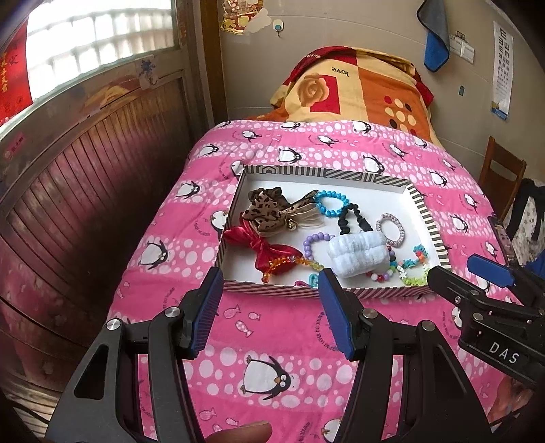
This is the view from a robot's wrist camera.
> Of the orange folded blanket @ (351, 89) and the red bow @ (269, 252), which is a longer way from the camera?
orange folded blanket
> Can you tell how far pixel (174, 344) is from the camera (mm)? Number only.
62
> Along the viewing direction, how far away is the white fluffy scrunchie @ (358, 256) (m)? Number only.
0.232
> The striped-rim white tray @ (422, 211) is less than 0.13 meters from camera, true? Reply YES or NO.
NO
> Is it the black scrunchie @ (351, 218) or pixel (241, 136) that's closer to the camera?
black scrunchie @ (351, 218)
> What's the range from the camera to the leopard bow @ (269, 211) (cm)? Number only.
28.5
